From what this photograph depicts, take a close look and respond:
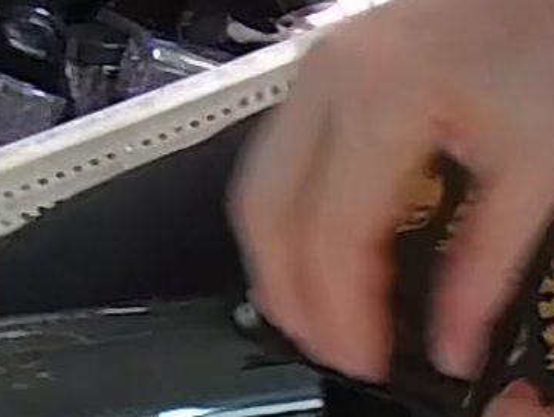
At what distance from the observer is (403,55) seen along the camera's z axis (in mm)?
248

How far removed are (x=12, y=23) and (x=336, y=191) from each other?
65.5 centimetres

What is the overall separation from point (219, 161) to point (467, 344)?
21.1cm

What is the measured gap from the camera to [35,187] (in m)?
0.732

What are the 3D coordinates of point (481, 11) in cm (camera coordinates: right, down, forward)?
(5.5, -5.3, 25.3)

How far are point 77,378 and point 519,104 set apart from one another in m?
0.213

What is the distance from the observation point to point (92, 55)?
0.829m

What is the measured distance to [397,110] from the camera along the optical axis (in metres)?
0.244

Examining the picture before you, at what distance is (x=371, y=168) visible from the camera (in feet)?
0.812

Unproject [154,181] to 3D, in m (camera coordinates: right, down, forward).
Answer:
(-0.058, -0.013, 0.462)

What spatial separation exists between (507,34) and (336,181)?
0.061m

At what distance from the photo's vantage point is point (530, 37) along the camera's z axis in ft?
0.825

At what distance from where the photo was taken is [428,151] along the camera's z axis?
0.248 m

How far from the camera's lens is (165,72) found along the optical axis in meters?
0.820

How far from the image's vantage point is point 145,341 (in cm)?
39.2

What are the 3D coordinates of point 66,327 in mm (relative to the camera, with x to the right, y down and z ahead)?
(-83, 47, 396)
